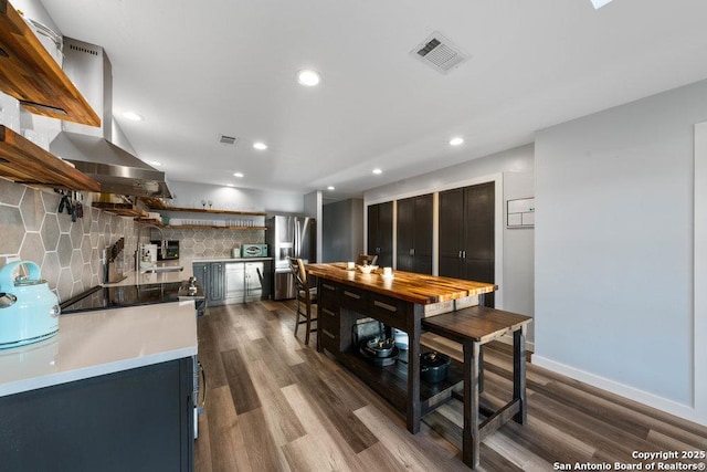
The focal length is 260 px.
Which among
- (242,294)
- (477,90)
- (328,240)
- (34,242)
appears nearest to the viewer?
(34,242)

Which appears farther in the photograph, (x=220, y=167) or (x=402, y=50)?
(x=220, y=167)

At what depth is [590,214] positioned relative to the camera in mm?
2342

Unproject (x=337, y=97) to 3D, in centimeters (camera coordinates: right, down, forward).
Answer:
(-13, -111, 209)

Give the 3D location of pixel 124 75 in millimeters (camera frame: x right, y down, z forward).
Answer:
(-1568, -1096, 1778)

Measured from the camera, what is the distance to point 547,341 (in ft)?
8.52

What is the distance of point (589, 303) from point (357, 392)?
87.0 inches

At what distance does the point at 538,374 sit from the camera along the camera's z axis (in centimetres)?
250

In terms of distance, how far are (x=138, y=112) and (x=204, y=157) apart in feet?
4.31

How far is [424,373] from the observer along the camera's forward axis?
2000 mm

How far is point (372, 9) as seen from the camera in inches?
50.5

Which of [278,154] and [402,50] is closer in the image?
[402,50]

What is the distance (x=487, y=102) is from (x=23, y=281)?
2.91 metres

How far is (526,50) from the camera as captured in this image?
156 centimetres

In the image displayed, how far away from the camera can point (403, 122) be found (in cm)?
255

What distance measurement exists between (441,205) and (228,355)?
356cm

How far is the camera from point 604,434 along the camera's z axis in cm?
171

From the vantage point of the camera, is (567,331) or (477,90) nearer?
(477,90)

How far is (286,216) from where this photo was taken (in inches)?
236

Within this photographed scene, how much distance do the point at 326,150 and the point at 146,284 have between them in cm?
238

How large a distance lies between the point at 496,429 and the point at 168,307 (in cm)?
217

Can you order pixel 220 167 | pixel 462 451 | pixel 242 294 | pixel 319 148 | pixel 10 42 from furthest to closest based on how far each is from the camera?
pixel 242 294
pixel 220 167
pixel 319 148
pixel 462 451
pixel 10 42

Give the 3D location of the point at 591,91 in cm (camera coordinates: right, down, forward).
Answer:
(182, -111, 199)
